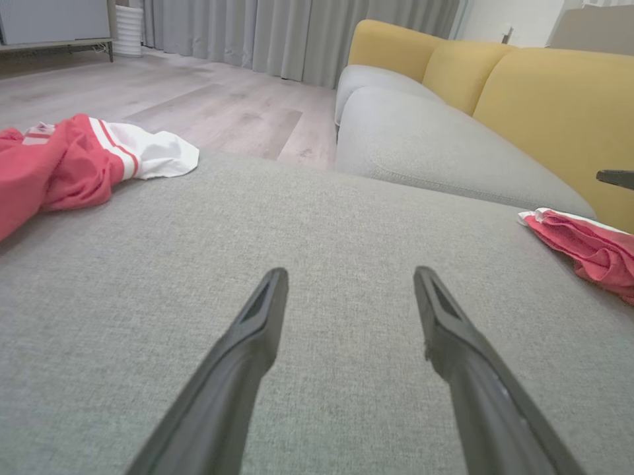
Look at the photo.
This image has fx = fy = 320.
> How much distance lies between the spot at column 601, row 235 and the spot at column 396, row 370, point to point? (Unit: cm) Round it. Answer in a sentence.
The actual distance between the spot at column 601, row 235 and the spot at column 396, row 370 is close to 26cm.
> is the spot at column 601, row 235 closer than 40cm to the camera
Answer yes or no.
yes
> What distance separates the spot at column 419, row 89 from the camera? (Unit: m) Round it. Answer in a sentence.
Along the camera's viewing axis, the spot at column 419, row 89 is 1.81m out.
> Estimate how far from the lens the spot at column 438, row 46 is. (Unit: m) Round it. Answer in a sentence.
The spot at column 438, row 46 appears at a camera distance of 2.43m.
